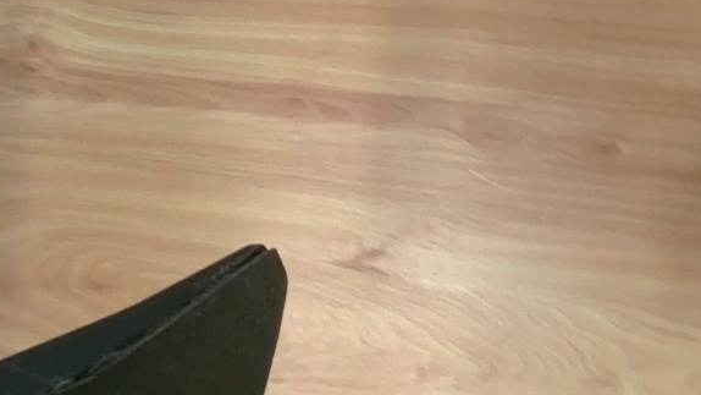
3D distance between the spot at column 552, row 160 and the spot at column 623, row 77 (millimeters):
42
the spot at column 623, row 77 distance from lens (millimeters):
288
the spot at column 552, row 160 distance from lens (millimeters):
301
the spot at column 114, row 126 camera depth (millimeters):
389
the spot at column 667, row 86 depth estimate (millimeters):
280
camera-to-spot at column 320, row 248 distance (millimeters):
346
